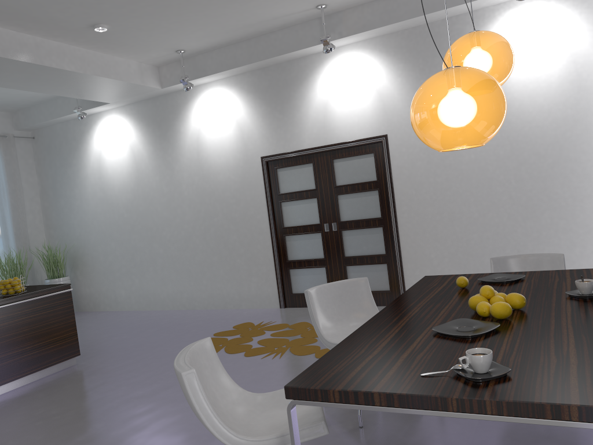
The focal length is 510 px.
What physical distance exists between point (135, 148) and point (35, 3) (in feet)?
10.9

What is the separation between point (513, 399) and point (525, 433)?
65.0 inches

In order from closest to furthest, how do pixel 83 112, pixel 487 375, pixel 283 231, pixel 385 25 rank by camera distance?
pixel 487 375
pixel 385 25
pixel 283 231
pixel 83 112

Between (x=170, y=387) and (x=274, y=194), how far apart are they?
3207 mm

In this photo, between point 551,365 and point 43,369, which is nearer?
point 551,365

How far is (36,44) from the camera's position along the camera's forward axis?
5488mm

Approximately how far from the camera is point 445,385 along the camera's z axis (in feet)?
5.19

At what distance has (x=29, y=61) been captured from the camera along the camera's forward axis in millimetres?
5389

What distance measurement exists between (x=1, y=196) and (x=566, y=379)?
28.9 feet

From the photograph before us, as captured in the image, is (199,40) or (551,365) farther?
(199,40)

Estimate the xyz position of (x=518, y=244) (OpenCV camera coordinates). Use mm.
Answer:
(2388, 240, 5521)

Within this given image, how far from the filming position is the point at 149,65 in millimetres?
6991

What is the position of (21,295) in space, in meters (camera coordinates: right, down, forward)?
(-2.61, 0.69, 4.87)

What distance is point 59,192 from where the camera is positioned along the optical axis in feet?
28.8

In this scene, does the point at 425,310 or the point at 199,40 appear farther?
the point at 199,40

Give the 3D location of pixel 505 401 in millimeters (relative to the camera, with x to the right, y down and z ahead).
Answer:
(579, 497, 1425)

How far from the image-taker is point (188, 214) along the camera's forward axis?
754 cm

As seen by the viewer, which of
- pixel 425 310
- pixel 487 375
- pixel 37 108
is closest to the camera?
pixel 487 375

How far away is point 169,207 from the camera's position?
769 centimetres

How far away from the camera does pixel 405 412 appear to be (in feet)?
5.13

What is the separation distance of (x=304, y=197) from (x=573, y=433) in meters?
4.41

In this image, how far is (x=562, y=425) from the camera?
4.47 ft

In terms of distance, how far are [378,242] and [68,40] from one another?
4.25 meters
